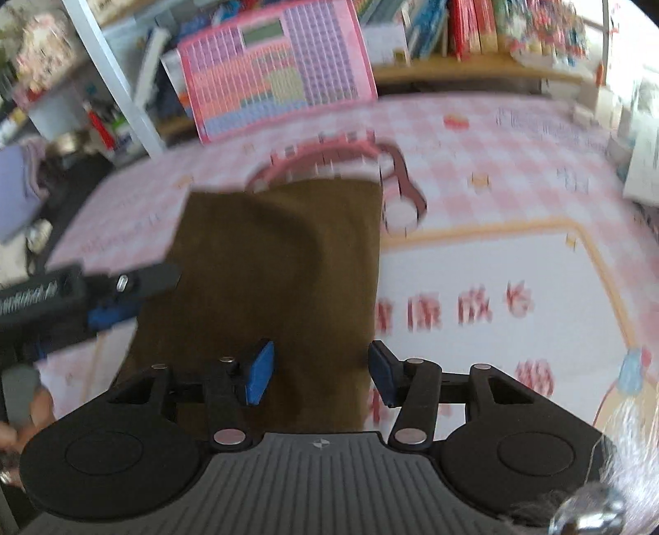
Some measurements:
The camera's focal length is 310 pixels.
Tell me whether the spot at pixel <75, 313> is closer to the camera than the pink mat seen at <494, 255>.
Yes
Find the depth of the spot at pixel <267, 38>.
The distance from the camera to the spot at pixel <267, 38> is 38.8 centimetres.
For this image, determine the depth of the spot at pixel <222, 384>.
The spot at pixel <222, 384> has a depth from the camera of 7.8 centimetres.
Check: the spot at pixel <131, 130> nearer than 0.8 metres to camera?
Yes
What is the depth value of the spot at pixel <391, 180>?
The spot at pixel <391, 180> lies at roughly 30.4 centimetres from the camera.
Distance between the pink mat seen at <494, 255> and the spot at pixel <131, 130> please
The distance separating the pink mat seen at <494, 255> and the spot at pixel <131, 130> is roughly 74.5 centimetres.
